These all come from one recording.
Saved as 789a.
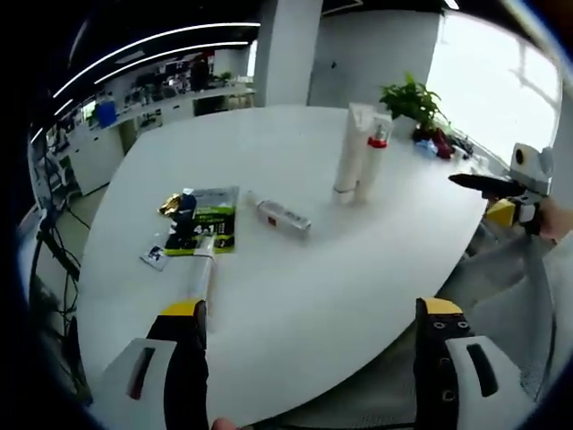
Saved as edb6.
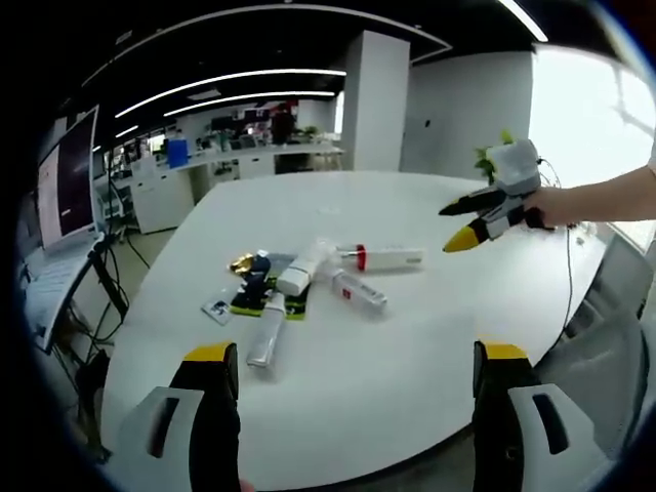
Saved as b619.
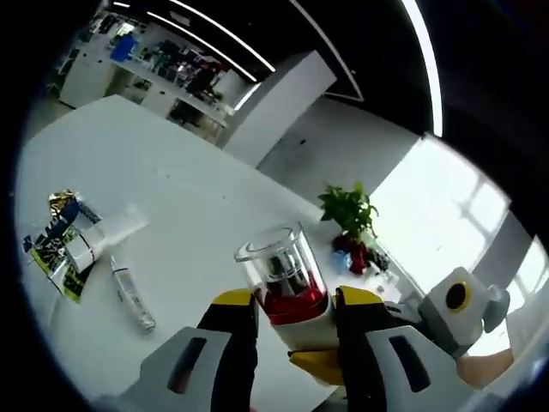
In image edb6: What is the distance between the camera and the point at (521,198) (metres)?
About 0.219 m.

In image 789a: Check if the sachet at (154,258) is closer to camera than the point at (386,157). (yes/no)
Yes.

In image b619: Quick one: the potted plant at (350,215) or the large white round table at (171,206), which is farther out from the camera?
The potted plant.

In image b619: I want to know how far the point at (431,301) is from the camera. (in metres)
About 0.121 m.

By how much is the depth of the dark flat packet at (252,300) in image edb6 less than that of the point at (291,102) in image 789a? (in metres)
2.191 m.

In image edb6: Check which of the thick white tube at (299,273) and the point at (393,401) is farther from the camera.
The thick white tube at (299,273).

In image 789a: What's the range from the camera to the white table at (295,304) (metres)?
About 0.209 m.

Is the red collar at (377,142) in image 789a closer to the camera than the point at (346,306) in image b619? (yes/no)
No.

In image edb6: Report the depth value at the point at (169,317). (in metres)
About 0.243 m.

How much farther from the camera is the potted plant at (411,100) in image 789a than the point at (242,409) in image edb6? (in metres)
0.577 m.

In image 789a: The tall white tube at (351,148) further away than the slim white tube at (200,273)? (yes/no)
Yes.

